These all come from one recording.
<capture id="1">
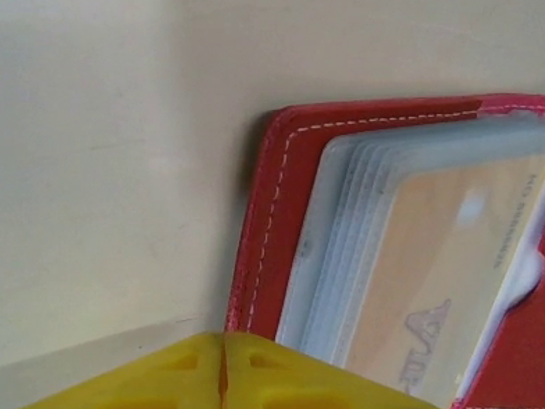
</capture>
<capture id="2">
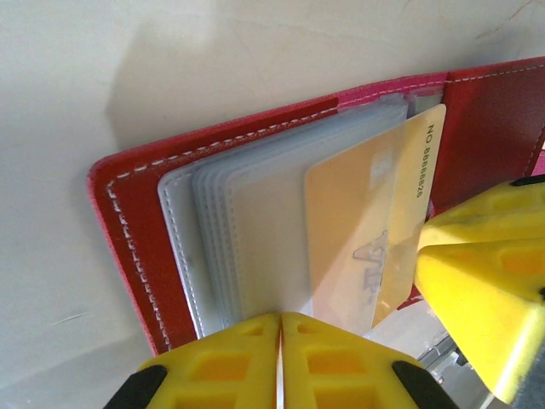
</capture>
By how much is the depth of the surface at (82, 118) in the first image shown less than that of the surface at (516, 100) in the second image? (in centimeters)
5.2 cm.
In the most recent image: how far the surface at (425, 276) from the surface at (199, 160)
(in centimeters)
7.9 cm.
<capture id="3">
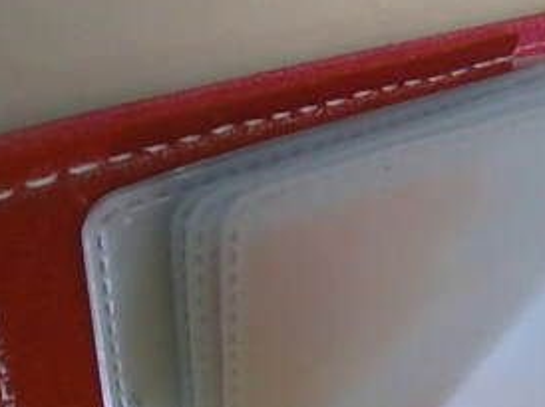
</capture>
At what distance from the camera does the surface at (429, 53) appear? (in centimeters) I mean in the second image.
9.4 cm.
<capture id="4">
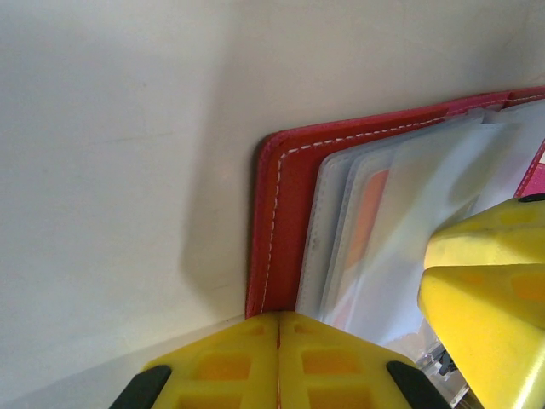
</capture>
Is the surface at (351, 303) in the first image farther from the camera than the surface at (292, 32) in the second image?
Yes.
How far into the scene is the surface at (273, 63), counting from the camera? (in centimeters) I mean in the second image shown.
6.8 cm.
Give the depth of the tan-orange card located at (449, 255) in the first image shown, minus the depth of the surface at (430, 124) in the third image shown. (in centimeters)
4.7 cm.
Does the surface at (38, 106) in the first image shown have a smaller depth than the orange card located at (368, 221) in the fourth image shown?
Yes.
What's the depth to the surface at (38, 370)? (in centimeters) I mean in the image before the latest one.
6.4 cm.
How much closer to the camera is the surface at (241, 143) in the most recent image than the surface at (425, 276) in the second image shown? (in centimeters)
4.3 cm.
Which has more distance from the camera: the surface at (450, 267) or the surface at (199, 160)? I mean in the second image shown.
The surface at (450, 267).
